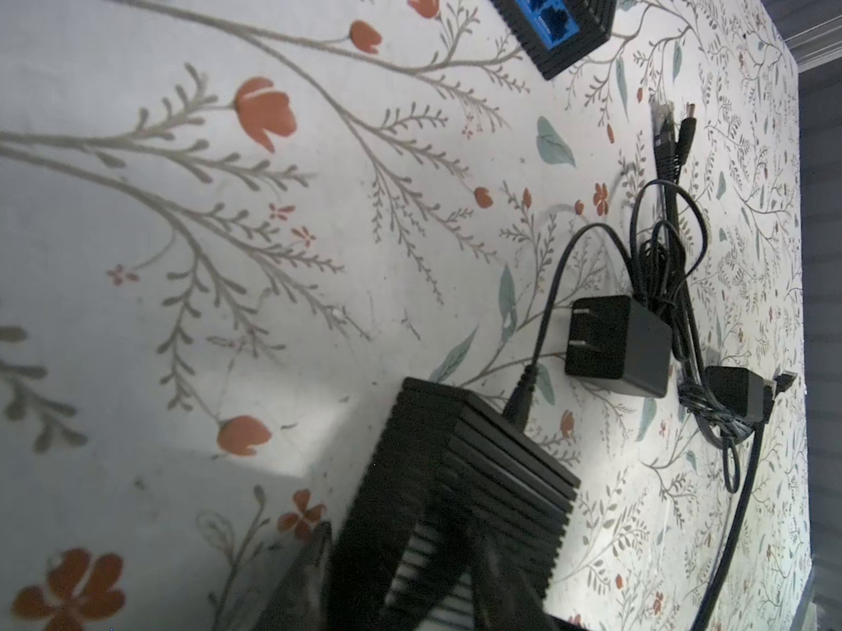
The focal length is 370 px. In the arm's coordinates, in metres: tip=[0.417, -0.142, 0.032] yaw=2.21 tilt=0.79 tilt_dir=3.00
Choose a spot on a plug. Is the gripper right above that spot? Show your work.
Plug: pixel (619, 338)
Where the gripper would land: (398, 545)
Offset right in the picture ≈ 0.111 m
Offset up in the picture ≈ 0.051 m
Picture right, in the arm's axes = (cos(yaw), sin(yaw)) = (cos(2.21), sin(2.21)) = (-0.597, 0.803)
Picture up, in the arm's axes = (-sin(yaw), cos(yaw)) = (-0.803, -0.597)
Move = offset right × picture right + offset up × picture up = 0.111 × (-0.597, 0.803) + 0.051 × (-0.803, -0.597) = (-0.107, 0.059) m
Goal = tip + move = (0.417, -0.142) + (-0.107, 0.059) = (0.310, -0.083) m
Length of the move = √((-0.107)² + 0.059²) = 0.122 m
Lined up (within 0.02 m)? 0.122 ≥ 0.02, so no
